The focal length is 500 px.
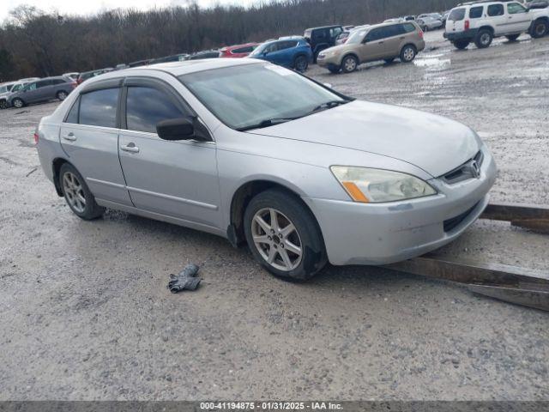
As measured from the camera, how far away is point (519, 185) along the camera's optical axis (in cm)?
512

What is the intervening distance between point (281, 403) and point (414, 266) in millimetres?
1423

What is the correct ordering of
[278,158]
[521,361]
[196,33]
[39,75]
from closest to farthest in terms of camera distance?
[521,361]
[278,158]
[39,75]
[196,33]

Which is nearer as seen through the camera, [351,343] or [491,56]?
[351,343]

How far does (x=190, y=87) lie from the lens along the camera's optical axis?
168 inches

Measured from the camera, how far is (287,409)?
2590 mm

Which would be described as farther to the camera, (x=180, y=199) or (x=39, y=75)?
(x=39, y=75)

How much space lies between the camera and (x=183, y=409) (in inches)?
106

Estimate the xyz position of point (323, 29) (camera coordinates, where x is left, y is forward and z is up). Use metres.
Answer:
(-2.69, 27.28, 9.60)

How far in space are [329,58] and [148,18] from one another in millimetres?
55331

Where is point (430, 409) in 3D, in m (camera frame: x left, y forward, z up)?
(-0.76, 2.45, -1.00)

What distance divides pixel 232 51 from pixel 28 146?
16.2 meters

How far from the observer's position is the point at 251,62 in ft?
16.6

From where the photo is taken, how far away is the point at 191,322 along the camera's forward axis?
3.48 m

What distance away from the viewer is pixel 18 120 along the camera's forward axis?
853 inches

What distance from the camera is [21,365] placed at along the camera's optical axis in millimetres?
3287

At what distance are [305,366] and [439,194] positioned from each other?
1387 millimetres

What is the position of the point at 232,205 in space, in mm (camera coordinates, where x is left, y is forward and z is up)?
(324, 3898, 3)

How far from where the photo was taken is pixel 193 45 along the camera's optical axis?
66.9 m

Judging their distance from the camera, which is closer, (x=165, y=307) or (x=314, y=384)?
(x=314, y=384)

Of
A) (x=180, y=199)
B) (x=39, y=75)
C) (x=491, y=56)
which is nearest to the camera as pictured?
(x=180, y=199)

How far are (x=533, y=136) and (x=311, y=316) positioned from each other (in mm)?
5142

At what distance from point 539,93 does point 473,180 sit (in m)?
8.09
